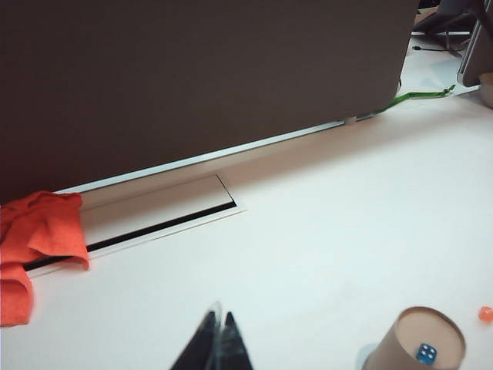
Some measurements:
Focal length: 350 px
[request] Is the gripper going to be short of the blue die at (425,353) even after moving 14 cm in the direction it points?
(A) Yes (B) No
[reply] B
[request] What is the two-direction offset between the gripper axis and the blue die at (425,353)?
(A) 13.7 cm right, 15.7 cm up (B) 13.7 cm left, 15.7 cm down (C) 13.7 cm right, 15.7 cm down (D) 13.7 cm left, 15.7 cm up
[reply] C
